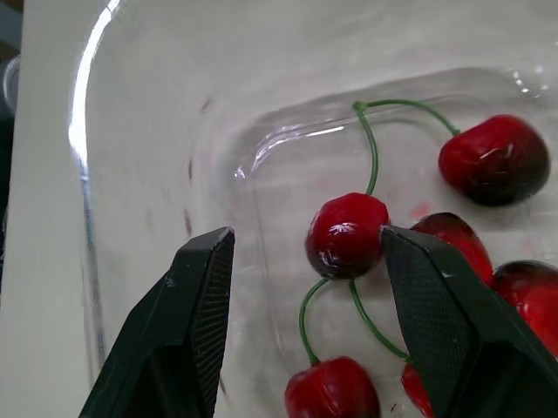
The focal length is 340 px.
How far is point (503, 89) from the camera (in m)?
0.126
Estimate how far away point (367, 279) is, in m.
0.127
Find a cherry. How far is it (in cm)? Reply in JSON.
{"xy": [497, 161], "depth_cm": 10.4}
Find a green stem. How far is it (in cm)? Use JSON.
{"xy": [312, 357], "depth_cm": 12.6}
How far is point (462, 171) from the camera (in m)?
0.110
